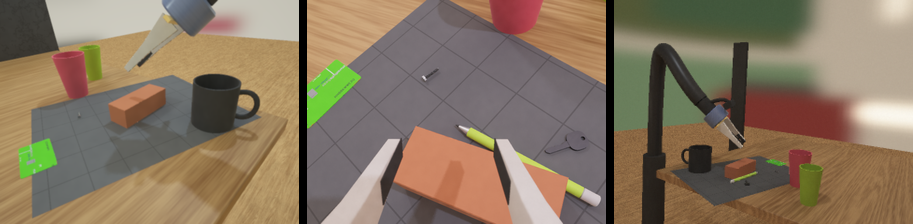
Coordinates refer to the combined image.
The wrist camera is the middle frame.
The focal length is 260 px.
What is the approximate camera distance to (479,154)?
0.690ft

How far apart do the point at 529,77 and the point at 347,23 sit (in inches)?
10.59

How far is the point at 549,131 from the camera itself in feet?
0.837

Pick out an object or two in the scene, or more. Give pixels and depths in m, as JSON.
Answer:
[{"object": "block", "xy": [466, 177], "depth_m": 0.203}, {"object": "key", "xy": [571, 142], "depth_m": 0.244}, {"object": "pen", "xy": [571, 185], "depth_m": 0.220}, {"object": "card", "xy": [328, 89], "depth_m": 0.318}, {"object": "bolt", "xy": [429, 74], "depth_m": 0.302}]

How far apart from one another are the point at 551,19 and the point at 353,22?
10.76 inches

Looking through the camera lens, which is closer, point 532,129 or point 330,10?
point 532,129

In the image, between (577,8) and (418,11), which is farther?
(418,11)

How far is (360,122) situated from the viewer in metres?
0.291

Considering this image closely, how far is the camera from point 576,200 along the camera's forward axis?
0.732 ft

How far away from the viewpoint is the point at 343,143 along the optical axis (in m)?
0.282

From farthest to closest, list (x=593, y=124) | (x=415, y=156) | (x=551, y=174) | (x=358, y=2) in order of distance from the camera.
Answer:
1. (x=358, y=2)
2. (x=593, y=124)
3. (x=415, y=156)
4. (x=551, y=174)

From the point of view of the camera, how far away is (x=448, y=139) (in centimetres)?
22.0

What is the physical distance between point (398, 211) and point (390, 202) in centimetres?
1.3

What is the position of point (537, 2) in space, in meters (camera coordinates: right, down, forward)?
(0.087, -0.118, 0.277)

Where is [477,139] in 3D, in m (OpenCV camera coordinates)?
(0.021, 0.027, 0.253)

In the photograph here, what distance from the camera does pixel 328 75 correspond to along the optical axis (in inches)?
12.94

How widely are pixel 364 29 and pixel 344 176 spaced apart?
0.677 feet

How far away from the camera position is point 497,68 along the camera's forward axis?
0.298 m
